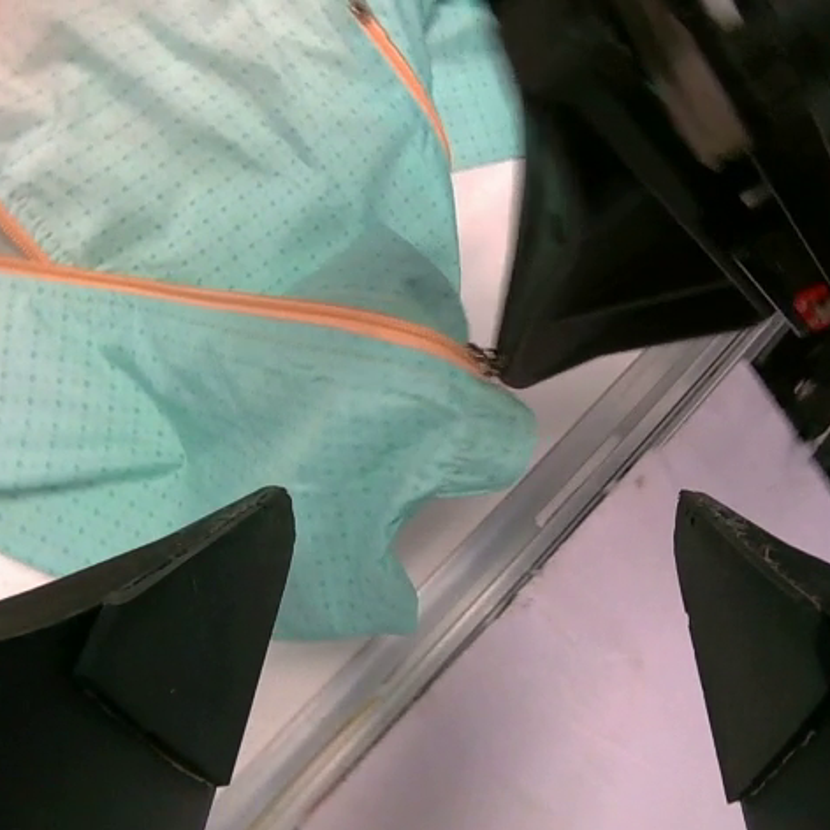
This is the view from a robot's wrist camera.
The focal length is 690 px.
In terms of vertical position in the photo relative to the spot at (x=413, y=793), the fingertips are further up.
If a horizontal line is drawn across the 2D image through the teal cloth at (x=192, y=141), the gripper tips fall below it.
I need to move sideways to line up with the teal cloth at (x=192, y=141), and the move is 132 mm left.
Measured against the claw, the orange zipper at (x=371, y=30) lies left.
